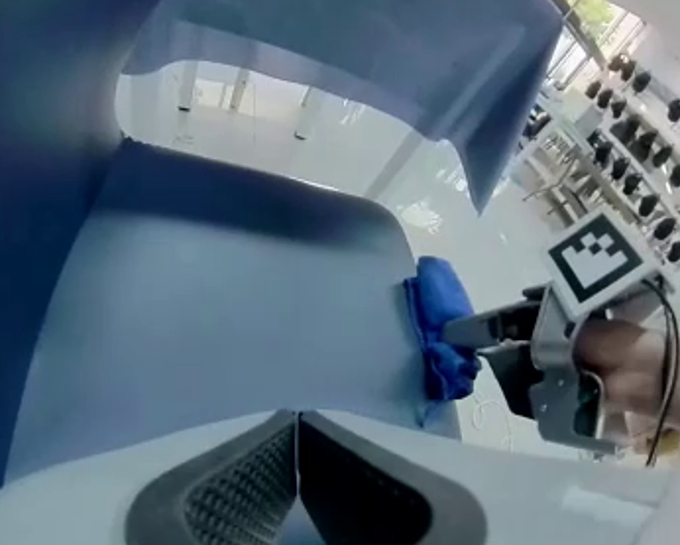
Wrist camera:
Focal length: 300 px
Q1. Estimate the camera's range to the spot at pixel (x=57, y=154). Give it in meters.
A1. 0.137

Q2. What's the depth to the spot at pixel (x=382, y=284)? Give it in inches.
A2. 13.3

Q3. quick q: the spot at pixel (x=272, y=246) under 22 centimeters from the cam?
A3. nope

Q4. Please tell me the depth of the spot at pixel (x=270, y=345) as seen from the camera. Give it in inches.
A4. 9.2

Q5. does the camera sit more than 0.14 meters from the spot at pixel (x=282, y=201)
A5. yep

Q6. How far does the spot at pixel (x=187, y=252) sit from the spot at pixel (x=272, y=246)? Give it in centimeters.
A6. 8.2

